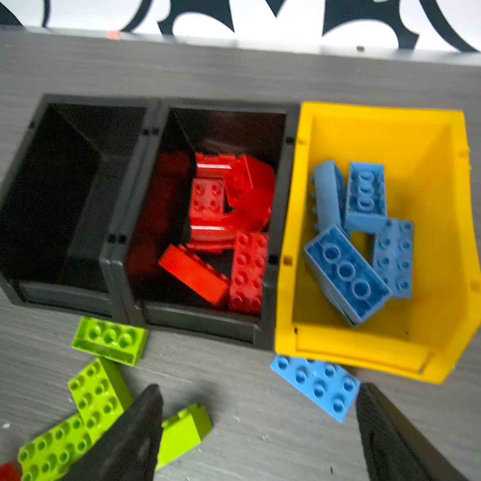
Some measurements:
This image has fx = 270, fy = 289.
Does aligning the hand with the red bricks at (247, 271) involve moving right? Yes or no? No
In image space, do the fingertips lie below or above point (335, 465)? Above
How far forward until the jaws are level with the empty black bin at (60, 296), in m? Roughly 0.127 m
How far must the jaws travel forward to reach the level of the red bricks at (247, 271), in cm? Roughly 13.2 cm
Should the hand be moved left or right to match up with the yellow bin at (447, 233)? Right
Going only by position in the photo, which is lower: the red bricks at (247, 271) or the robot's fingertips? The robot's fingertips
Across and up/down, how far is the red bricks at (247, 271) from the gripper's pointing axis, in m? Left: 0.010 m, down: 0.035 m
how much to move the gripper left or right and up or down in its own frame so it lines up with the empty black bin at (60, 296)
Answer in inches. Left: 6.7 in, down: 2.1 in
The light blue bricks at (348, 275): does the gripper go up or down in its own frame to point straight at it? Down
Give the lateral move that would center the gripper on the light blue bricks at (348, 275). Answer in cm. Right: 6.8 cm
